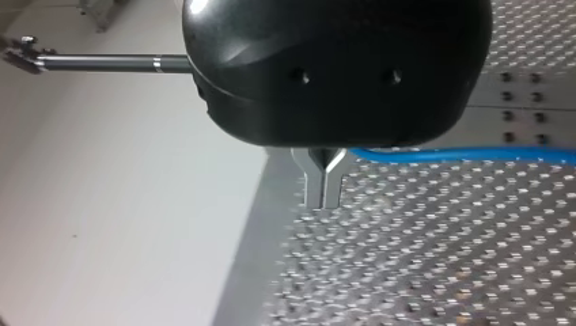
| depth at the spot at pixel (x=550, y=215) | 37.1 centimetres |
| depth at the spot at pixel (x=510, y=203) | 38.6 centimetres |
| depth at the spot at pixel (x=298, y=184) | 44.8 centimetres |
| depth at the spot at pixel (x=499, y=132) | 43.4 centimetres |
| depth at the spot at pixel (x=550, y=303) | 32.9 centimetres |
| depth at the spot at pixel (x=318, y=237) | 40.6 centimetres |
